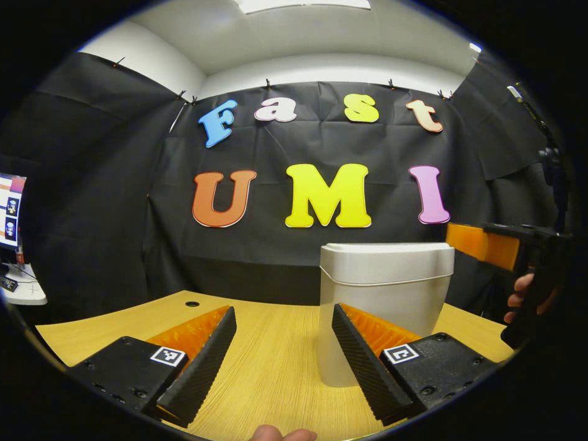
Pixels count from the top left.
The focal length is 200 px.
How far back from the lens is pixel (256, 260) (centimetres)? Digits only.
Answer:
69.6
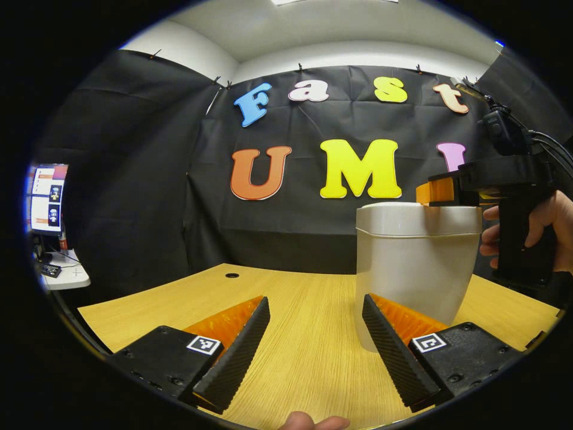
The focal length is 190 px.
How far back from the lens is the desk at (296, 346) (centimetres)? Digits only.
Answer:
25.9
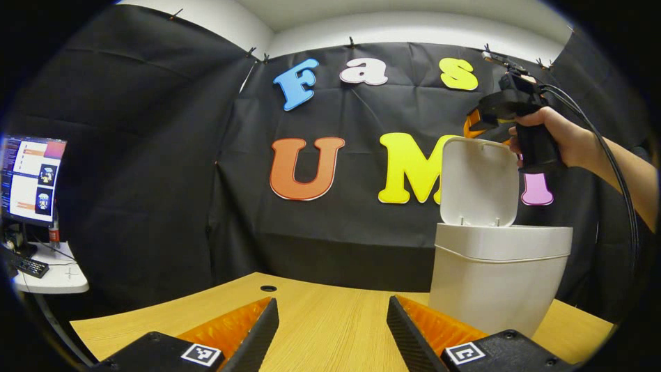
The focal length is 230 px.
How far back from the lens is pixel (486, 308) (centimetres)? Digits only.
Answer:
17.1
